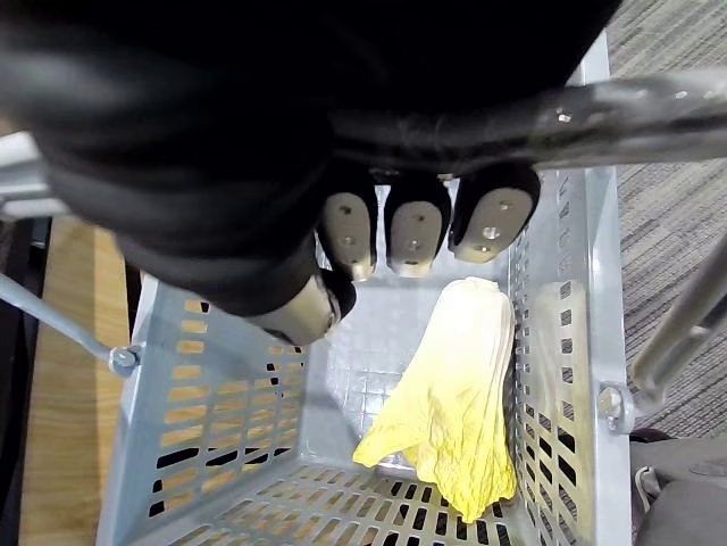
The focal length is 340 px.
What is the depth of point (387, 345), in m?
0.351
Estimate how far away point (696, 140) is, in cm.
5.4
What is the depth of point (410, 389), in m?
0.294
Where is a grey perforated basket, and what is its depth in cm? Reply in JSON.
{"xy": [241, 425], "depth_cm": 28.1}
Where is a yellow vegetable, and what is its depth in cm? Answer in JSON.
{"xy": [440, 418], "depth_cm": 27.5}
